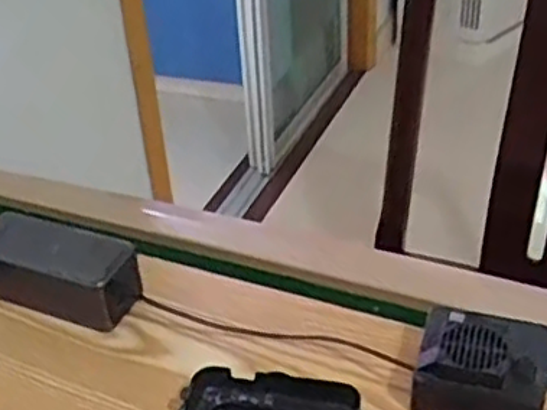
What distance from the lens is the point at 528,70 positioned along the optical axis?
1.033m

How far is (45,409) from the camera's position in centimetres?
54.1

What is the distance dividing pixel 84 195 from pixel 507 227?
60.8 centimetres

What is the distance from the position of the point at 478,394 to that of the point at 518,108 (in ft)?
2.091

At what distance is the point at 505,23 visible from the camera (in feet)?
8.314

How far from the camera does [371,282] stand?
25.43 inches

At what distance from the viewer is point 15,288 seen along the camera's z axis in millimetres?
620

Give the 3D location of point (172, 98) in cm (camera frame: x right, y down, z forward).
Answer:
(-30.5, -32.0, 248.3)

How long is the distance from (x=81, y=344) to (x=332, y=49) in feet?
6.126

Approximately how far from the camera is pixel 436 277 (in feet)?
2.149

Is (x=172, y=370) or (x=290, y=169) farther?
(x=290, y=169)

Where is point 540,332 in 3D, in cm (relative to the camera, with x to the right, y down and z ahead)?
(17.2, 8.3, 55.3)

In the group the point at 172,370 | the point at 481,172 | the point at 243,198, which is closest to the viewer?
the point at 172,370

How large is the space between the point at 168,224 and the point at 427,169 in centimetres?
112.4

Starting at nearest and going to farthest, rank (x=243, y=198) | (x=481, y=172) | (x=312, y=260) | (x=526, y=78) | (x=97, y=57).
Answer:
(x=312, y=260) → (x=526, y=78) → (x=97, y=57) → (x=481, y=172) → (x=243, y=198)

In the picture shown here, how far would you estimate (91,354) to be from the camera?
58.3 cm

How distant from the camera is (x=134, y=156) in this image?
1294 millimetres

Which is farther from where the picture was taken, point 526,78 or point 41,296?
point 526,78

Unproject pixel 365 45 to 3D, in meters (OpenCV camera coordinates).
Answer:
(0.267, -0.466, 2.482)

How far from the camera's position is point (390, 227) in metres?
1.246

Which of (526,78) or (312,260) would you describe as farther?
(526,78)

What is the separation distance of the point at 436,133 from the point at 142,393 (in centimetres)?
126.8

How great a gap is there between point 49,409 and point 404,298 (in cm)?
27.7
